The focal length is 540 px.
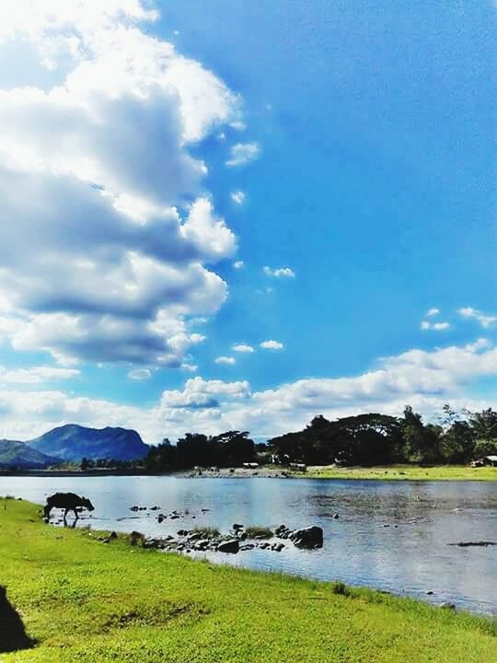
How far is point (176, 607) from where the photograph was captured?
18516mm

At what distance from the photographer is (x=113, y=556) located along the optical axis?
90.1 ft

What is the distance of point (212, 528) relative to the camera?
4784 cm

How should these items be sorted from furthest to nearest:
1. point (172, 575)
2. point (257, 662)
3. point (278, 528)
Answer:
point (278, 528), point (172, 575), point (257, 662)

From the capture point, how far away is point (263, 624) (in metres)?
16.9

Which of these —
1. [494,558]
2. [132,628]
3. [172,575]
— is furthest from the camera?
[494,558]

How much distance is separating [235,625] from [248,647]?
6.16 feet

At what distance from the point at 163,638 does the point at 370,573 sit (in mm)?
18160

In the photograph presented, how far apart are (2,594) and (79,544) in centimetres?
1463

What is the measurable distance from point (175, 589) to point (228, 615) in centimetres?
394

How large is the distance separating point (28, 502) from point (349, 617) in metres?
58.1

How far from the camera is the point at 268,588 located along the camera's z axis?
73.2 ft

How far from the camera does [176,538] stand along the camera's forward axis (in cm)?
4231

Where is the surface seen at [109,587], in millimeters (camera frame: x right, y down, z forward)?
(-5326, 9790, 20516)

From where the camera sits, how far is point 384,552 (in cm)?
3603

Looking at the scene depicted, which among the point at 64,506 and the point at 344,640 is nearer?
the point at 344,640

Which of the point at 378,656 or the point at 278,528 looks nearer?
the point at 378,656

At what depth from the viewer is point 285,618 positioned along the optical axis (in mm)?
17797

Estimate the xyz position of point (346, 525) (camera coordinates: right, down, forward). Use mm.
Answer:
(8942, 17674, 49000)

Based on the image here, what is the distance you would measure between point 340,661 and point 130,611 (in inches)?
289

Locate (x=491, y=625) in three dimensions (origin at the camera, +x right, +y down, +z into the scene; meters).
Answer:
(8.65, 10.44, 19.08)

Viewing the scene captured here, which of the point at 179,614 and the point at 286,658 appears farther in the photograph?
the point at 179,614

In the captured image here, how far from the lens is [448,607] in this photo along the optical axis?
872 inches
